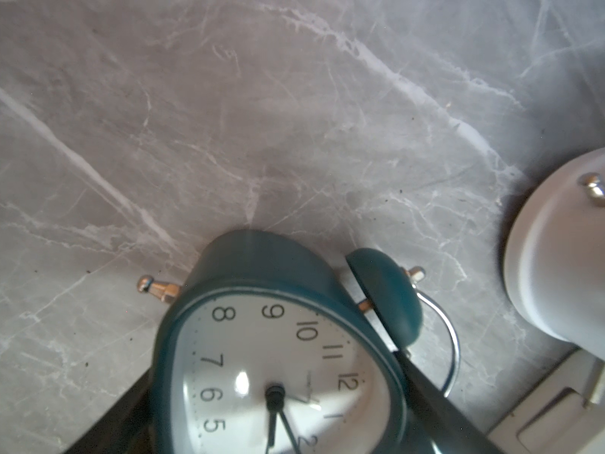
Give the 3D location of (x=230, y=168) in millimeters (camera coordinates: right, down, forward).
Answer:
(-33, -25, 113)

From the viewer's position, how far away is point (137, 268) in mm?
117

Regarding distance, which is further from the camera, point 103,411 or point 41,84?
point 103,411

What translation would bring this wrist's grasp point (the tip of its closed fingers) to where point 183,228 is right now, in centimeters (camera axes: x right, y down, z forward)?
(-4.9, -4.8, 2.0)

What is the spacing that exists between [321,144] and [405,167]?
4.0cm

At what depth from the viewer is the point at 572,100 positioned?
0.405 ft

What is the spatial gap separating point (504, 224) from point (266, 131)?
12.2cm

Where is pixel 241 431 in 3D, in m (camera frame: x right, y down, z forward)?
(-0.020, 0.062, 0.081)

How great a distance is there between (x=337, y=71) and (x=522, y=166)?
0.316 feet

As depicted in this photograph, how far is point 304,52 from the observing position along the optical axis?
0.356 feet

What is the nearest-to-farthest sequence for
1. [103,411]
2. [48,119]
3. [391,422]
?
[391,422] < [48,119] < [103,411]

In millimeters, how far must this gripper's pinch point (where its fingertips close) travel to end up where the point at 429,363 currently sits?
87

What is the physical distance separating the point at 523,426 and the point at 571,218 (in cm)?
10.8

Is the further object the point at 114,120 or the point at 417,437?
the point at 114,120

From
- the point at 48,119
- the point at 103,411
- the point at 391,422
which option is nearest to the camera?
the point at 391,422

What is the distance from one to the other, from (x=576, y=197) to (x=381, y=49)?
0.315 feet

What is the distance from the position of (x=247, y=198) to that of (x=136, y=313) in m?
0.077

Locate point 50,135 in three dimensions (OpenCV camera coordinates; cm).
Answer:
(-11.1, -3.8, 10.3)

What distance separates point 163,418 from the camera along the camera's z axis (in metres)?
0.071

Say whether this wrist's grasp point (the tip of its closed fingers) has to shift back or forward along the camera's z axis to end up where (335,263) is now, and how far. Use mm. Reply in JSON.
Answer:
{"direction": "forward", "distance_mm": 30}

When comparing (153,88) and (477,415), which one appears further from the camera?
(477,415)

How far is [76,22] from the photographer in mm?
97

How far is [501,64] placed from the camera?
0.118m

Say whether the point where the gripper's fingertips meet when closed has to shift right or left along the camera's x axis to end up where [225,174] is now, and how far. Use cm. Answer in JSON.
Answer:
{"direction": "left", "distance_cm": 2.8}

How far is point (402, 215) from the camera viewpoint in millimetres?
125

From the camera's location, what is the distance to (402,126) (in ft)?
0.386

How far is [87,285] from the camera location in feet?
0.380
